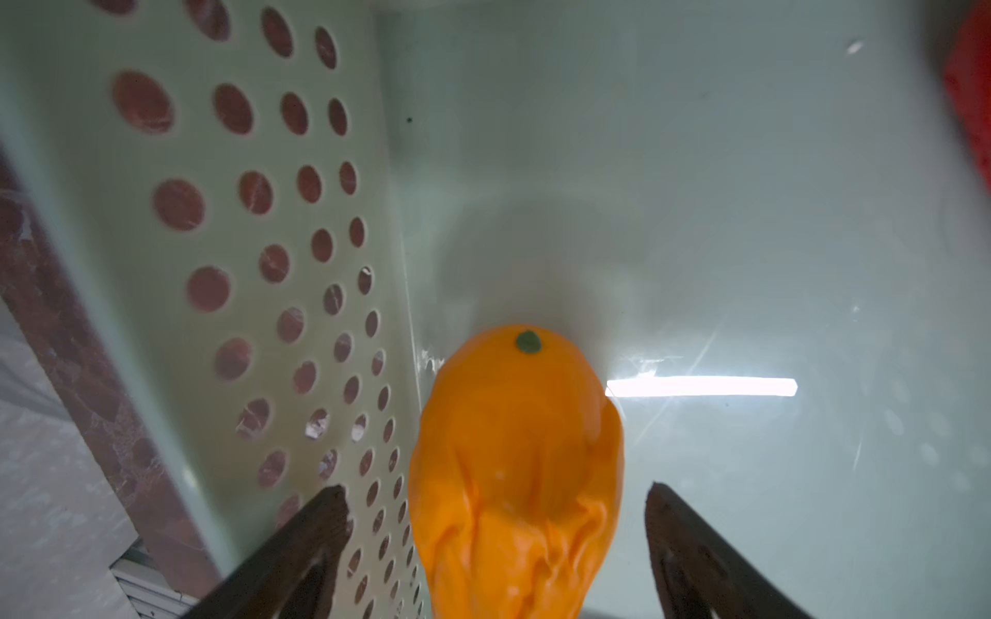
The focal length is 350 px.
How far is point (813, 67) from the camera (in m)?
0.082
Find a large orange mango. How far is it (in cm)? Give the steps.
Pixel: (517, 454)
Edges: (410, 472), (622, 472)
Apparent size = 622 - 410 = 212 px
Actual size: about 5.6 cm
Distance from the camera = focal length * actual size / apparent size = 350 * 5.6 / 212 = 9.2 cm
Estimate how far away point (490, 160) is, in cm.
10.6
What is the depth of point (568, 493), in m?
0.082
